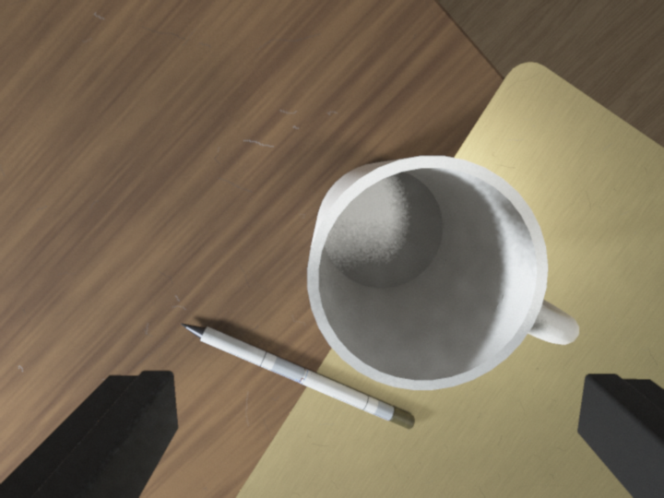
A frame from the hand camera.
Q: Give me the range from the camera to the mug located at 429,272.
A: 0.216 m
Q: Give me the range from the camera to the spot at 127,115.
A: 0.213 m
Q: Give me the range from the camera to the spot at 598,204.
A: 0.222 m
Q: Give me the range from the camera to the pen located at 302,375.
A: 0.229 m
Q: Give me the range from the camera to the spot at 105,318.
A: 0.231 m
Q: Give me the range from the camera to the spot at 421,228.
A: 0.219 m
